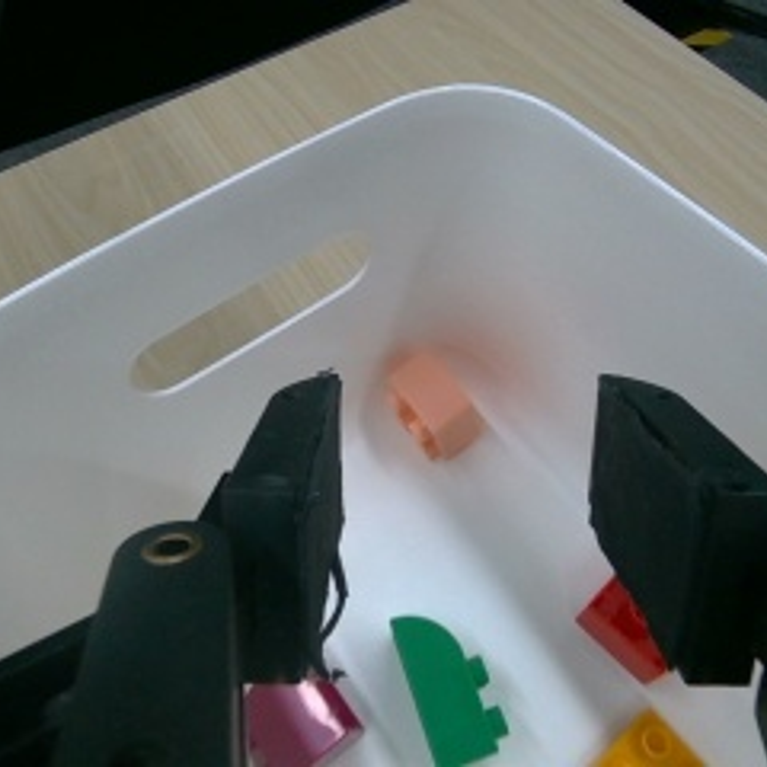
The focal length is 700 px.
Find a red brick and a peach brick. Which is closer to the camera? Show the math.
Red brick: at (618, 621), depth ≈ 23.1 cm
Peach brick: at (439, 401), depth ≈ 26.8 cm
Compare the depths: 23.1 < 26.8
Answer: red brick
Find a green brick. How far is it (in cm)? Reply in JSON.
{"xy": [445, 675], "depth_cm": 22.6}
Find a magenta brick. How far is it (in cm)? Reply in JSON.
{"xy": [295, 720], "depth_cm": 22.1}
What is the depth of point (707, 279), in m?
0.17
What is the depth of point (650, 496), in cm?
8.3
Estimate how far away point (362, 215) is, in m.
0.21
